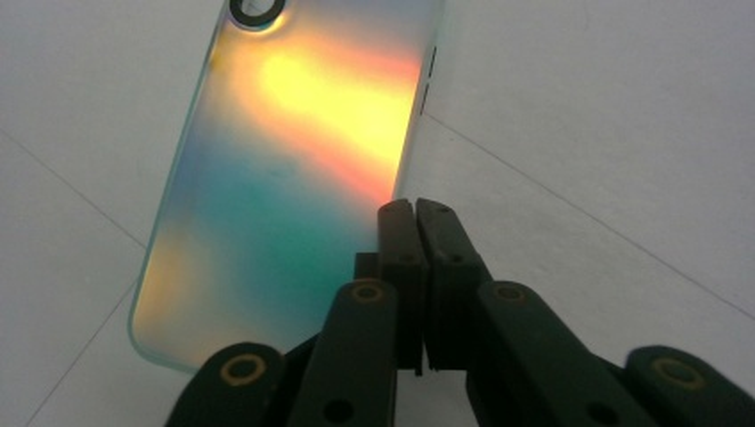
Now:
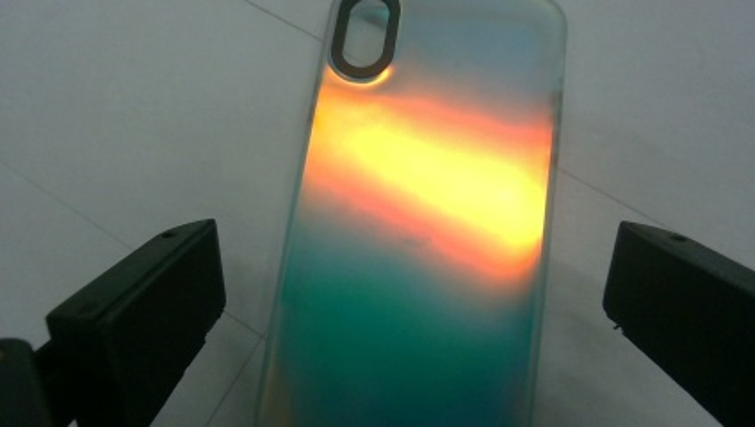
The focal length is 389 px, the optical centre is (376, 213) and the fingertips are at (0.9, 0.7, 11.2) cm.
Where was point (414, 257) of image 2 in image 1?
[277, 188]
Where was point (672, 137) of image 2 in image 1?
[549, 95]
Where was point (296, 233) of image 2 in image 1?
[182, 162]
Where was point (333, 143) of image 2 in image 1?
[223, 85]
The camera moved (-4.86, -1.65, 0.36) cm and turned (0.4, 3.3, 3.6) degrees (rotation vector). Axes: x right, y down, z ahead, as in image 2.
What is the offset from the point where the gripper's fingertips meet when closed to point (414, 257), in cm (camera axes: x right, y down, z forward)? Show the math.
Same point in image 1: (277, 188)
Lens distortion: small
Corrected for the turn = (277, 188) rotated by (-0.4, -3.3, -3.6) degrees = (251, 197)
Disparity in x = 251 - 414 = -163 px
Pixels from centre = 251 - 376 = -125 px
Depth = (focal length * move right - pixels from centre * move ahead) / disparity = (389 * (-4.86) - (-125) * 0.36) / (-163) = (-1890.54 - (-45)) / (-163) = -1845.54 / (-163) = 11.3 cm
Right of the camera = (x - centre x) * depth / focal length = (414 - 376) * 11.3 / 389 = 1.1 cm
Down from the camera = (y - centre y) * depth / focal length = (257 - 213) * 11.3 / 389 = 1.3 cm
From the fingertips = (right, down, depth) - fingertips = (1.1, 1.3, 11.3) - (0.9, 0.7, 11.2) = (0.2, 0.6, 0.1) cm
Between the fingers? yes
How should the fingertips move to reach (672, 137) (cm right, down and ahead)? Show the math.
Same point in image 1: (549, 95)
Lens distortion: small
Corrected for the turn = (549, 95) rotated by (-0.4, -3.3, -3.6) degrees = (515, 91)
Disparity in x = 515 - 672 = -157 px
Pixels from centre = 515 - 376 = 139 px
Depth = (focal length * move right - pixels from centre * move ahead) / disparity = (389 * (-4.86) - 139 * 0.36) / (-157) = (-1890.54 - 50.04) / (-157) = -1940.58 / (-157) = 12.4 cm
Right of the camera = (x - centre x) * depth / focal length = (672 - 376) * 12.4 / 389 = 9.4 cm
Down from the camera = (y - centre y) * depth / focal length = (137 - 213) * 12.4 / 389 = -2.4 cm
From the fingertips = (right, down, depth) - fingertips = (9.4, -2.4, 12.4) - (0.9, 0.7, 11.2) = (8.5, -3.1, 1.2) cm
Between the fingers? no
